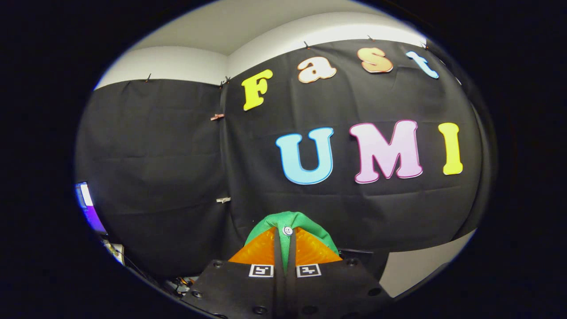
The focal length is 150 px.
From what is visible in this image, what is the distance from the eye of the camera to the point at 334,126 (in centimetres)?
67.8

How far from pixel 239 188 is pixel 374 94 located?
1075 millimetres

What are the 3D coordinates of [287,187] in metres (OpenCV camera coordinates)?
(0.000, 0.139, 0.809)

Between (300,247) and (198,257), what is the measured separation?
1.12 meters

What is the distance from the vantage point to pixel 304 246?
9.7 centimetres

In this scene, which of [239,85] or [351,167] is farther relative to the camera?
[239,85]

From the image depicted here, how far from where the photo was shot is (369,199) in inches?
23.87

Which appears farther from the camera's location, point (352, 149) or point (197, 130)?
point (197, 130)

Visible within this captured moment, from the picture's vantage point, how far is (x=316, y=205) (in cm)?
73.3

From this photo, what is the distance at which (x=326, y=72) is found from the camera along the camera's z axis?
66.3 cm

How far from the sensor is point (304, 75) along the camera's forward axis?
726 millimetres

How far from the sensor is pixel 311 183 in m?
0.74

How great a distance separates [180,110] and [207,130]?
0.983 feet

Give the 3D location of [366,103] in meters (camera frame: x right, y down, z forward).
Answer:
(0.398, -0.363, 0.589)

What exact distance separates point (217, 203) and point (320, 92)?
106.2cm

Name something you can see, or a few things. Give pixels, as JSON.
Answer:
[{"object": "lit screen", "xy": [84, 201]}, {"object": "small white button", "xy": [287, 230]}, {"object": "black cloth wall", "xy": [155, 177]}, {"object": "pale wall", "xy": [416, 266]}]

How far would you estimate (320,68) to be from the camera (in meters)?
0.68

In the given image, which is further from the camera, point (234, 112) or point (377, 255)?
point (234, 112)
